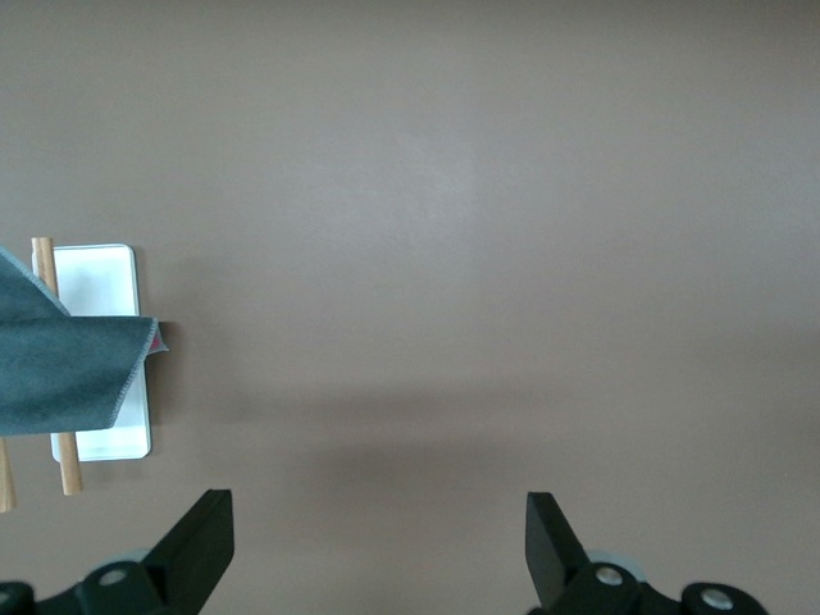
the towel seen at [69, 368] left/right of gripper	left
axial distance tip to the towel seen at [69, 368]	0.28 metres
